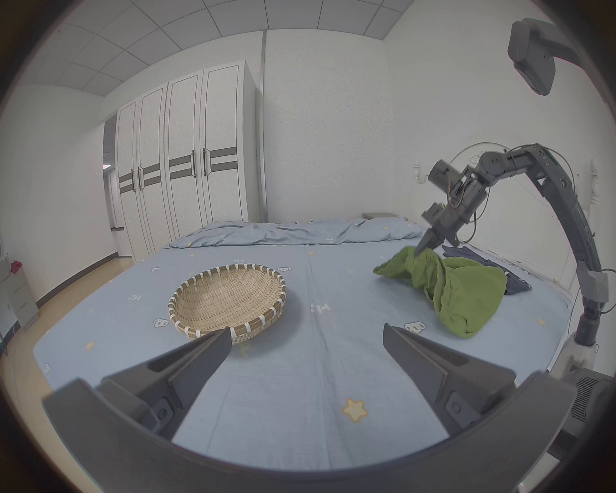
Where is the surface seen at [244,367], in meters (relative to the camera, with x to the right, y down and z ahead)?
(-0.110, 0.210, 0.241)

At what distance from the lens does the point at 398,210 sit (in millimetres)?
1773

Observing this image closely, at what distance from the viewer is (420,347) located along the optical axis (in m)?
0.060

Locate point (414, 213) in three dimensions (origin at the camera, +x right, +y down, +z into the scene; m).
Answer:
(1.019, -0.317, 1.411)

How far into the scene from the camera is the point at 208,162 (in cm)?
117.8

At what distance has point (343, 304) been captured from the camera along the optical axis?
41.1 centimetres

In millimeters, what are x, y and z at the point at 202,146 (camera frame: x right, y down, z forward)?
(-886, -849, 1126)

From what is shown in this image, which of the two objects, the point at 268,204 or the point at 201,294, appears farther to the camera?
the point at 268,204

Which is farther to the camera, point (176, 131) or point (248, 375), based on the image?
point (176, 131)

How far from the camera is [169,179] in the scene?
1.176m

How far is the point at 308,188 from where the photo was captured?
1820 mm

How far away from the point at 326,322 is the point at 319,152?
1.824 meters

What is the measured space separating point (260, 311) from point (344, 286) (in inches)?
10.04

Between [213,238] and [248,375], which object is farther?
[213,238]

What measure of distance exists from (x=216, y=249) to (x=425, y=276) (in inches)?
36.08

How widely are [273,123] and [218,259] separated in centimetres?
164.6

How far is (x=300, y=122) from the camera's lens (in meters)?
1.576

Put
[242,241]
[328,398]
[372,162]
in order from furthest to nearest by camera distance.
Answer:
[372,162] → [242,241] → [328,398]

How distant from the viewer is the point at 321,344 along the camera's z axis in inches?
11.60

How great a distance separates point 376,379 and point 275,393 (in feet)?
0.531

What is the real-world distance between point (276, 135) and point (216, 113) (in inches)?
27.84

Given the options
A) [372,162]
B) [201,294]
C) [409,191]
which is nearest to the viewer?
[201,294]

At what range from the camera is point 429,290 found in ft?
1.228
